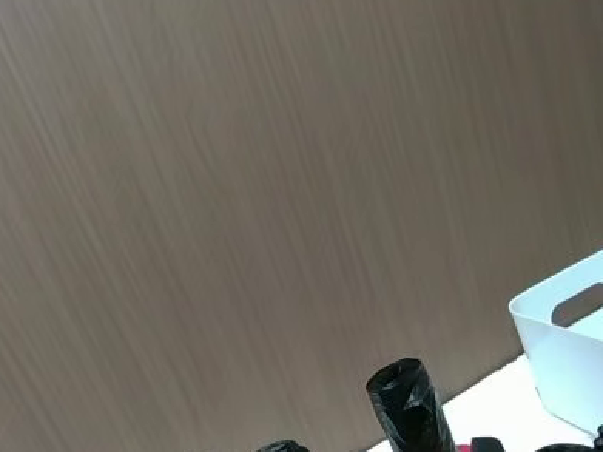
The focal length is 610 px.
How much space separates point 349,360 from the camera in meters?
0.600

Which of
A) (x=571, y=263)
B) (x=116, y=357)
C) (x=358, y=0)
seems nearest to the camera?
(x=116, y=357)

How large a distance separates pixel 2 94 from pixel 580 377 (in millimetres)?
509

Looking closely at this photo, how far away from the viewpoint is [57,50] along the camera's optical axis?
0.479 m

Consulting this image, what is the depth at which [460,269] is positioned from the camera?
25.44 inches

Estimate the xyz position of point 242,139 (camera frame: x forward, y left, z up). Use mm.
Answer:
(540, 51, 75)

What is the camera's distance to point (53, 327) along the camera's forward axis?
0.488 meters

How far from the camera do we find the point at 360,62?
0.580 metres

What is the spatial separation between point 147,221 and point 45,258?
0.276 feet

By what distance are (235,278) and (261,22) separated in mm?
224

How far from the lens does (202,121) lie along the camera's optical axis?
1.726ft

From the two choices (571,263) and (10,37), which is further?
(571,263)

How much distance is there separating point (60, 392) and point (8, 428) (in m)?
0.047

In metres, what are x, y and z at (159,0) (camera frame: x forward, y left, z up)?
(0.505, 0.114, 0.181)

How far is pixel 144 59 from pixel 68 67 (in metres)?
0.058

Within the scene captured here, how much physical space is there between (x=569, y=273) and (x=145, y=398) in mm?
422

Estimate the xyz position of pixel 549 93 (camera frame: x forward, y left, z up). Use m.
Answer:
(0.674, -0.276, 0.147)

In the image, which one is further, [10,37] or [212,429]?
[212,429]

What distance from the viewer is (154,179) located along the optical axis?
0.513 meters

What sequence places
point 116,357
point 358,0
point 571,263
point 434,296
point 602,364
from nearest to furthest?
point 602,364 < point 116,357 < point 358,0 < point 434,296 < point 571,263

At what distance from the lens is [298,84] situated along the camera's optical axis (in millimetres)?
557

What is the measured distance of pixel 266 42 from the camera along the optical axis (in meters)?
0.542

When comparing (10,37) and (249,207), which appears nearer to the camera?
(10,37)
